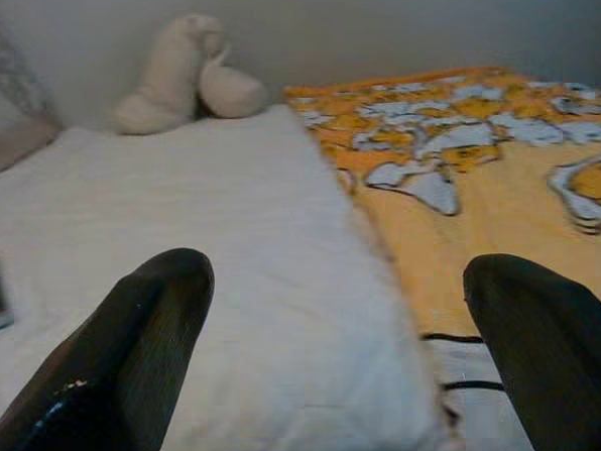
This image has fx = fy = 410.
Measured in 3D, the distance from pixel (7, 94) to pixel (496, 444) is 1.42 metres.
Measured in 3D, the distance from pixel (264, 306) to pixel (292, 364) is 0.08 metres.
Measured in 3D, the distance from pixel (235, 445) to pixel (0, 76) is 1.30 metres.
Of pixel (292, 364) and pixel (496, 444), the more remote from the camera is pixel (292, 364).
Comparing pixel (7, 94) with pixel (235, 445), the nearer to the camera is pixel (235, 445).
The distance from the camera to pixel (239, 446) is 0.35 metres.
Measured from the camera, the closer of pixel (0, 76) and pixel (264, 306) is pixel (264, 306).
